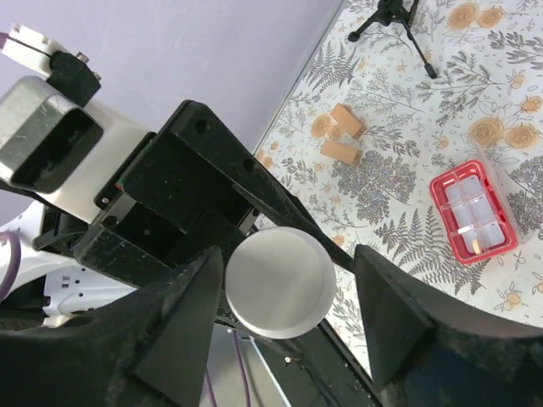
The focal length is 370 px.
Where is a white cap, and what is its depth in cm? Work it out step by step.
Location: (279, 269)
Edge pixels: (280, 227), (280, 338)
Apparent size = 338 - 227 = 111 px
Actual size ≈ 4.5 cm
Depth = focal length * actual size / apparent size = 370 * 4.5 / 111 = 15.0 cm
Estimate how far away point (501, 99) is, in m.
0.445
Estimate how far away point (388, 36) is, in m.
0.591
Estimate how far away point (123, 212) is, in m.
0.196
